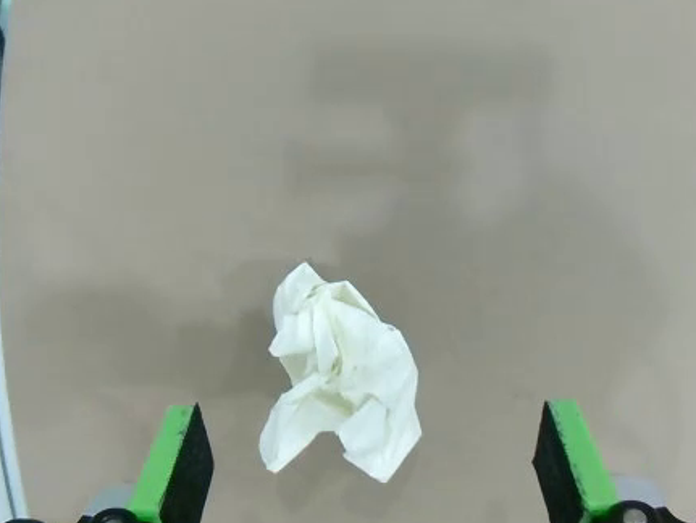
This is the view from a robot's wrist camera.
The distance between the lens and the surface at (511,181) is 189 mm.
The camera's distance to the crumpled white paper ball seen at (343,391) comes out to 170 mm.
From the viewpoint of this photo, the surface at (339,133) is 193 mm away.
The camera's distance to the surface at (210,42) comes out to 193 mm.
